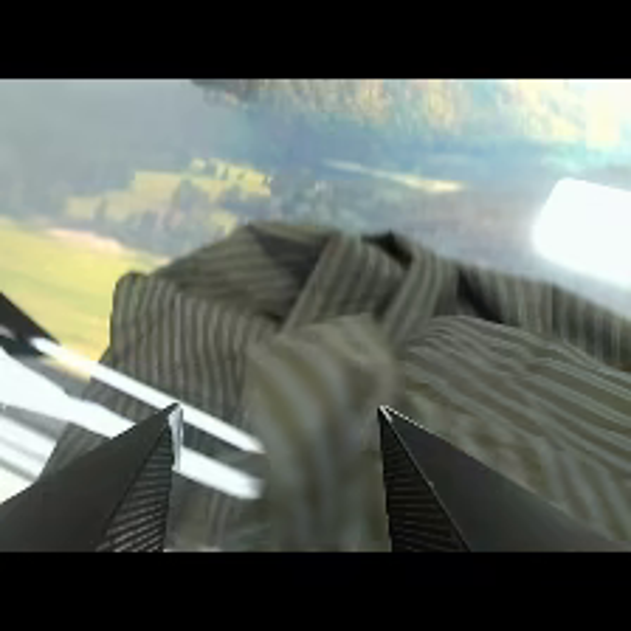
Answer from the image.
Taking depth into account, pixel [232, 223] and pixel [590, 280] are 294 mm apart.
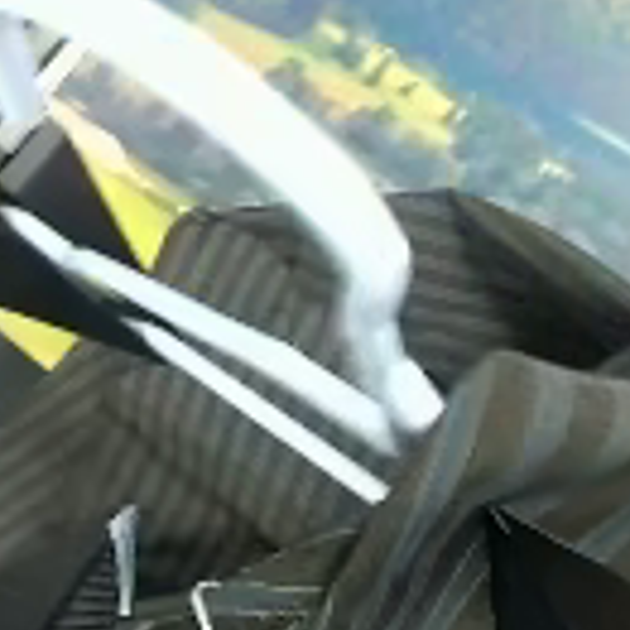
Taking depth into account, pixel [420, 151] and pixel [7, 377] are 226 mm apart.
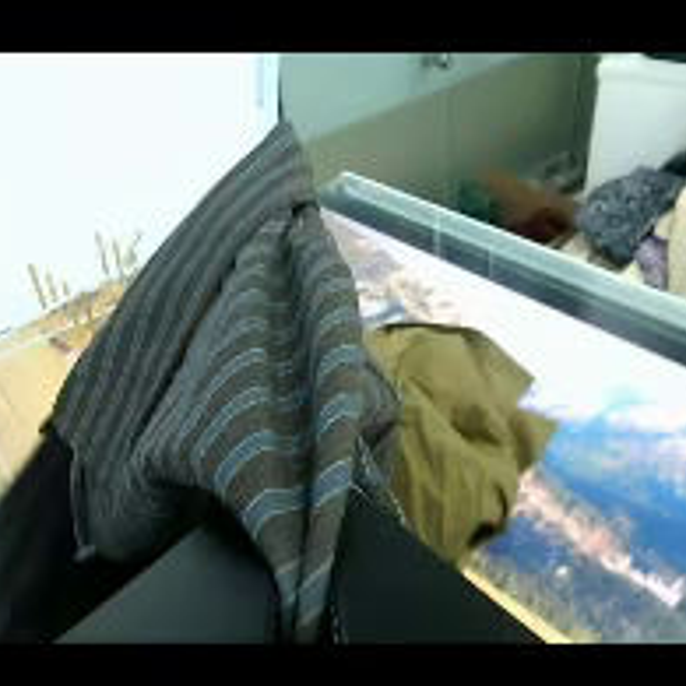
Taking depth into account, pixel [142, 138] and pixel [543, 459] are 689 mm apart.
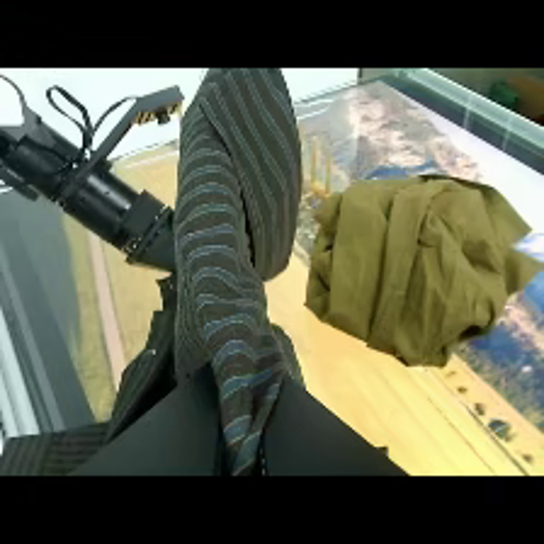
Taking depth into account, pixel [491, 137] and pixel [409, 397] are 689 mm apart.
